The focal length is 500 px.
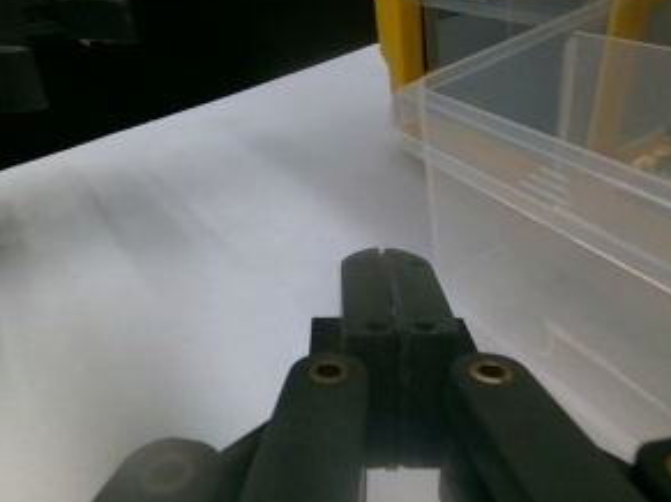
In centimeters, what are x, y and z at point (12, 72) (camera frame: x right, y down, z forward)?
(-11.9, -6.6, 18.6)

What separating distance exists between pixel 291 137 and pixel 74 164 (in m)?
0.17

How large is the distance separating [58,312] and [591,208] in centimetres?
24.6

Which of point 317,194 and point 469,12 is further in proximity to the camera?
point 317,194

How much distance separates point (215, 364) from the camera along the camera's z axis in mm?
210

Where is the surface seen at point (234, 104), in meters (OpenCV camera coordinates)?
(-0.089, -0.129, 0.444)

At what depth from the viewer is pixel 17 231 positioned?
0.32 m

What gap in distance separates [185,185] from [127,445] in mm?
195

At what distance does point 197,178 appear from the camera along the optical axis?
345 millimetres

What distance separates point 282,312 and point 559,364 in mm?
117

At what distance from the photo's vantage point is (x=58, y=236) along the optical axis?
12.25 inches

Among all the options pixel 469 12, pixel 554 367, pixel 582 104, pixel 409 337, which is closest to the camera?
pixel 409 337

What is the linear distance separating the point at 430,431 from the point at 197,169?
0.31m

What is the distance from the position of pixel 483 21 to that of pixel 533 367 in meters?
0.17

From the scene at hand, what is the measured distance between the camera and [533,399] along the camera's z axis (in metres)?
0.06

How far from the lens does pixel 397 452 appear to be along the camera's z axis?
79mm

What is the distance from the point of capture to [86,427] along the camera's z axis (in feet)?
0.64

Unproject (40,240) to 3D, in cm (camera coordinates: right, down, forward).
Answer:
(-18.2, -0.6, 31.0)

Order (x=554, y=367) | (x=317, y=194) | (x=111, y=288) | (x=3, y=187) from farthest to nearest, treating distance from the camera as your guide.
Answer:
(x=3, y=187) → (x=317, y=194) → (x=111, y=288) → (x=554, y=367)

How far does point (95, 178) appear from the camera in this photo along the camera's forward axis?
0.37 m

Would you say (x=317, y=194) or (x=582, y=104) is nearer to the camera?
(x=582, y=104)

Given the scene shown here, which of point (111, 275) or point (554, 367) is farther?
point (111, 275)

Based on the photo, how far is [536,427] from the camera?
0.06 metres
